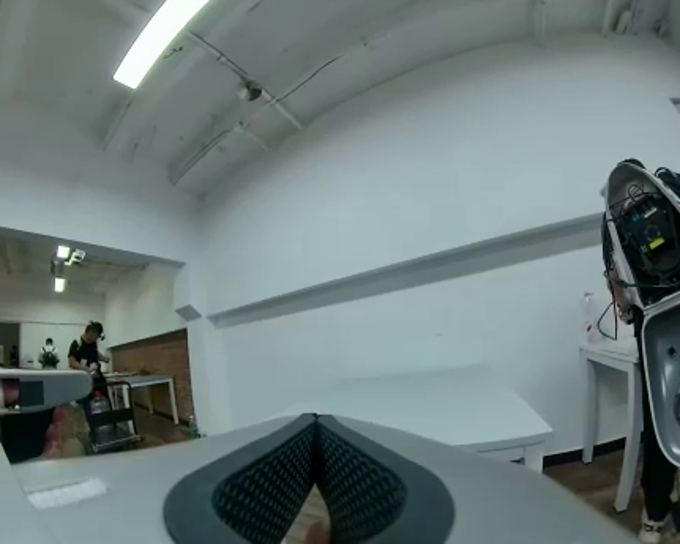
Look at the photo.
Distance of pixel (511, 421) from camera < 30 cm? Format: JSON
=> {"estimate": false}
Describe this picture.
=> A wide-angle view past dark gripper fingers shows a white-walled room with white tables, an open case of electronics on the right, and a person standing by a cart in the area beyond on the left.
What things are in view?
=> There are white tables, a ceiling light, a cart, people in the background, an open shell with electronics and wires inside, and dark gripper fingers.
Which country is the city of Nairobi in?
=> Nairobi is in Kenya.
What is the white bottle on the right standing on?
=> It is standing on a small white table against the wall.
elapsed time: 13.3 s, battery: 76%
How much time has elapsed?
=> The elapsed time is 13.3 s.
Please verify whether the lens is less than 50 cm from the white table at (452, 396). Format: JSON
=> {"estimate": false}
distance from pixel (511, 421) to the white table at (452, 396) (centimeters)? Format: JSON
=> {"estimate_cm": 34}
